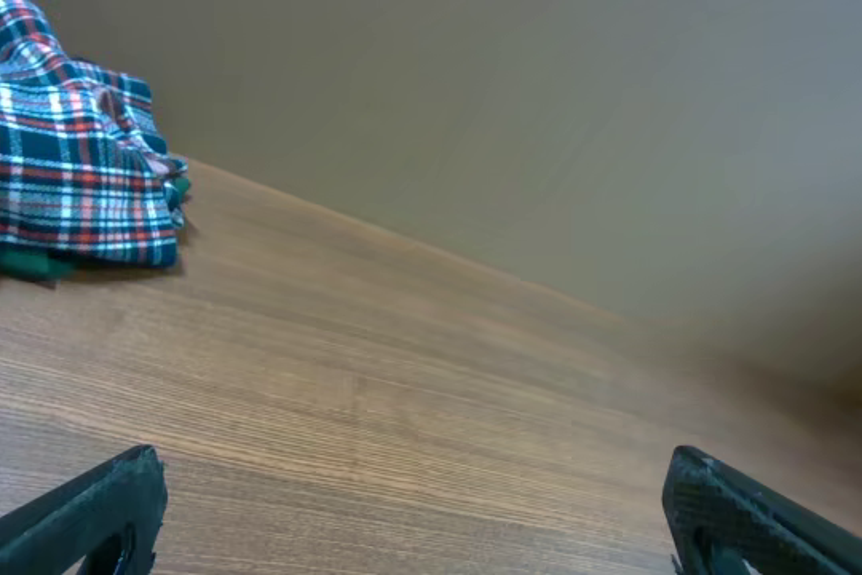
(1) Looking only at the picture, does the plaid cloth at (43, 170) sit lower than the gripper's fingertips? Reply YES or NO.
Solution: NO
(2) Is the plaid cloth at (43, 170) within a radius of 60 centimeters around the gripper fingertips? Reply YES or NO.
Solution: YES
